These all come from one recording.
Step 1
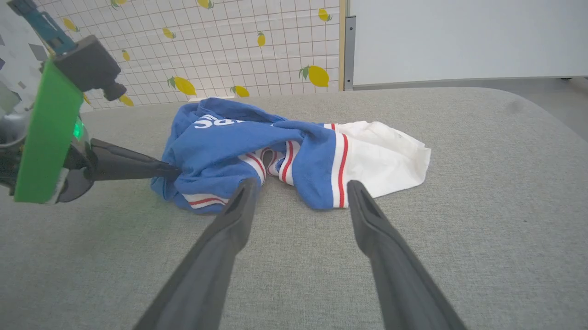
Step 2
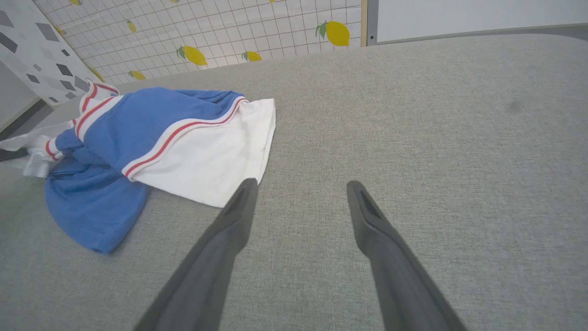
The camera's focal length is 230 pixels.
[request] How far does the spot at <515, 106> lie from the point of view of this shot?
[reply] Approx. 219mm
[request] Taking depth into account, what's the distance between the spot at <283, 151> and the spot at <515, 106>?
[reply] Approx. 239mm
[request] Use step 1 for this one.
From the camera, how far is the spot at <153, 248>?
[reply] Approx. 227mm
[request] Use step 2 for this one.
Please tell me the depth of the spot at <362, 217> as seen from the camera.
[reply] Approx. 86mm
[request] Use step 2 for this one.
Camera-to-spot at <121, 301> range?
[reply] Approx. 184mm
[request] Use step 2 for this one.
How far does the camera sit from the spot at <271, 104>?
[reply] Approx. 268mm
